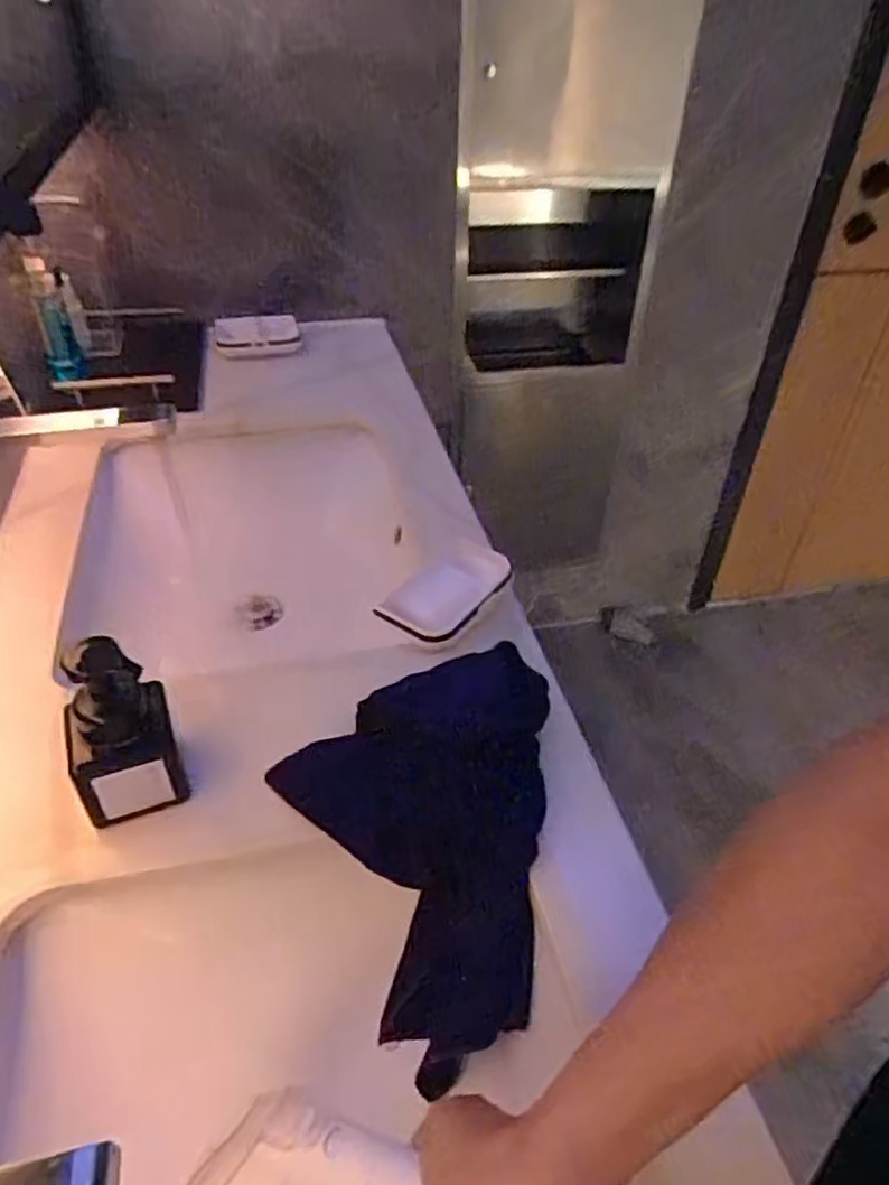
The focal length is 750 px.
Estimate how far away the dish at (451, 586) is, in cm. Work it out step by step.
Endpoints: (401, 631), (503, 554)
True span: about 12.0 cm
Span in pixels = sqrt((503 - 401)^2 + (631 - 554)^2) = 128 px
Distance = focal length * true span / span in pixels = 750 * 12.0 / 128 = 70.3 cm
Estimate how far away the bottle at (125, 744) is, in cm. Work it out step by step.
Endpoints: (90, 636), (138, 818)
True span: about 12.9 cm
Span in pixels = sqrt((138 - 90)^2 + (818 - 636)^2) = 188 px
Distance = focal length * true span / span in pixels = 750 * 12.9 / 188 = 51.5 cm
